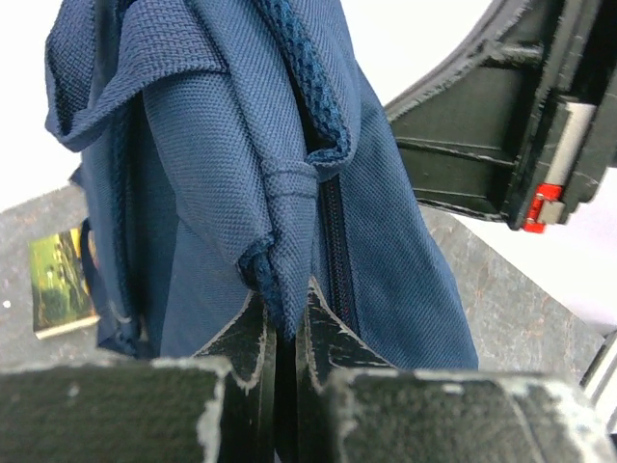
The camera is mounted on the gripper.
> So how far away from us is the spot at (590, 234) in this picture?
25 inches.
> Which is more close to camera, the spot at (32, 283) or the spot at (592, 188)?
The spot at (592, 188).
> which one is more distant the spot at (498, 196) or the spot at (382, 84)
The spot at (382, 84).
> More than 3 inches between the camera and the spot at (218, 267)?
Yes.
